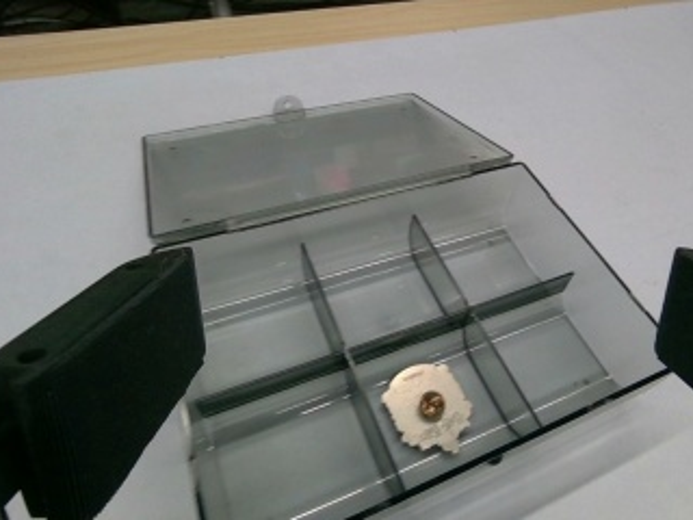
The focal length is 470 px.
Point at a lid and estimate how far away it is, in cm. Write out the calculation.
Position in the image: (241, 174)
Edges: (149, 190), (452, 117)
Span in pixels = √((452 - 149)² + (190 - 117)²) = 312 px
Actual span ≈ 18.2 cm
Depth = focal length · actual span / span in pixels = 470 · 18.2 / 312 = 27.4 cm
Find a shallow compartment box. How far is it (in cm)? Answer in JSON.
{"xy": [393, 254], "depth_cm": 25.0}
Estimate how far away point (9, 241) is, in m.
0.231
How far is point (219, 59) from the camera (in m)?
0.344
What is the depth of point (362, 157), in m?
0.292
